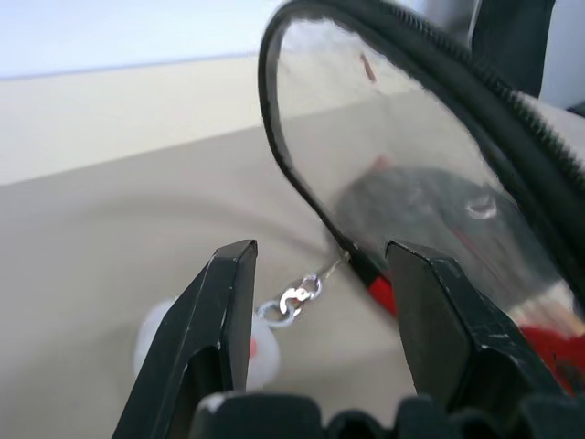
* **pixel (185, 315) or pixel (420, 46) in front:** Pixel (185, 315).
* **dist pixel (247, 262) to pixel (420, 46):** 7.0 cm.
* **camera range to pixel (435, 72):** 9.1 cm.
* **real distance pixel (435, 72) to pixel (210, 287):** 7.5 cm.
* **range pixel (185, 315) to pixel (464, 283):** 5.5 cm.
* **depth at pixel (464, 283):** 7.3 cm.
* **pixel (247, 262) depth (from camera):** 8.5 cm.
